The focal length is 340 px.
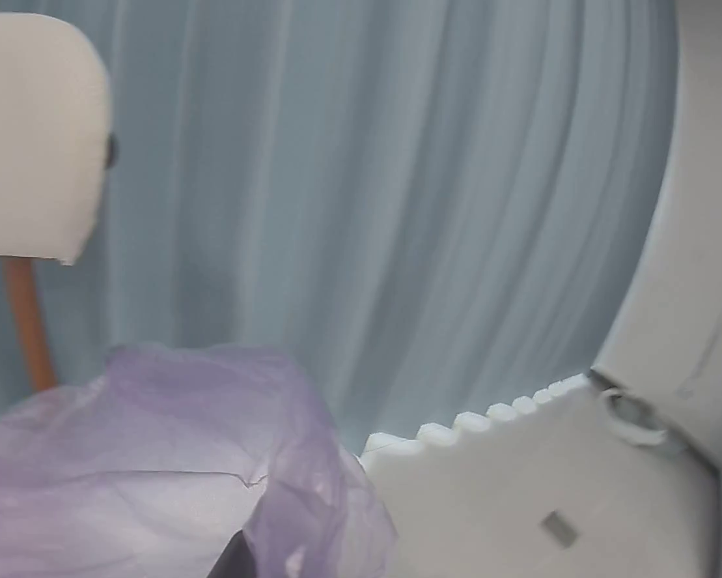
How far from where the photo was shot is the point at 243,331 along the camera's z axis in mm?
487

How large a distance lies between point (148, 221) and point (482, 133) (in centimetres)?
61.0

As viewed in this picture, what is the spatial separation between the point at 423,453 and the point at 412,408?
0.608 feet

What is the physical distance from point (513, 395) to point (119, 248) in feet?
4.58

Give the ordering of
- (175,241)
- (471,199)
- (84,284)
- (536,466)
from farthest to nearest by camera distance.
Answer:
(536,466) > (471,199) > (175,241) > (84,284)

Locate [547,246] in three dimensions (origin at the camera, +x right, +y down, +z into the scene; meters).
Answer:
(0.546, -0.135, 0.984)

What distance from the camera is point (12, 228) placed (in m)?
0.14

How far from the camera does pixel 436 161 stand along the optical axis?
67.4 cm

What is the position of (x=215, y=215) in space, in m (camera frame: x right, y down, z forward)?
(-0.190, -0.105, 0.430)

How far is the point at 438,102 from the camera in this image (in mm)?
640

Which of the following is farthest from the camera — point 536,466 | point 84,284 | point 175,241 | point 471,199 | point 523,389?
point 523,389

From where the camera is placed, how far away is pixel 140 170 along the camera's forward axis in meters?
0.36

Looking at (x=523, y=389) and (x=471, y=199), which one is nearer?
(x=471, y=199)

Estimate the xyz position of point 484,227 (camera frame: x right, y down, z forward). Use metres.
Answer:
(0.283, -0.143, 0.791)

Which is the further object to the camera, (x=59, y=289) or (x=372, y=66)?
(x=372, y=66)

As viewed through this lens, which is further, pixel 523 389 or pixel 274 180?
pixel 523 389

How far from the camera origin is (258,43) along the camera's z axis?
36.3 centimetres

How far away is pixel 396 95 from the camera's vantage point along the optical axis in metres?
0.50

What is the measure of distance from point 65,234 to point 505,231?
2.863ft

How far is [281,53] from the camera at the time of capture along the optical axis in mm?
374

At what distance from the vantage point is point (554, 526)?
0.82 m

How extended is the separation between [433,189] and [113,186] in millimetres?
563

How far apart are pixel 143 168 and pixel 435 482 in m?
1.01
